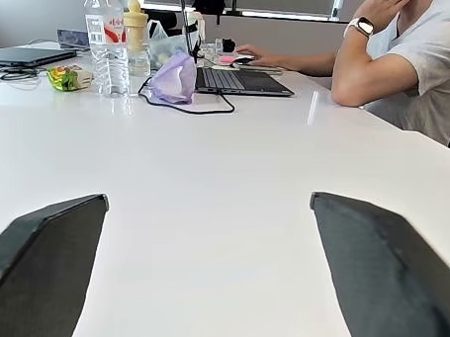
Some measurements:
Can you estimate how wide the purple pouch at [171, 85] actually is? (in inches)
To grasp the purple pouch at [171, 85], the gripper must open about 3.1 in.

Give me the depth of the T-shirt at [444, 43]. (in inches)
In this image, the depth of the T-shirt at [444, 43] is roughly 23.9 in.

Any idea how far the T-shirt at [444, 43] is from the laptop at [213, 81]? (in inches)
The direct distance between the T-shirt at [444, 43] and the laptop at [213, 81] works out to 19.8 in.

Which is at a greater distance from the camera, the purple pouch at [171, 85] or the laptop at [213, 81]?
Depth comparison of the purple pouch at [171, 85] and the laptop at [213, 81]: the farther is the laptop.

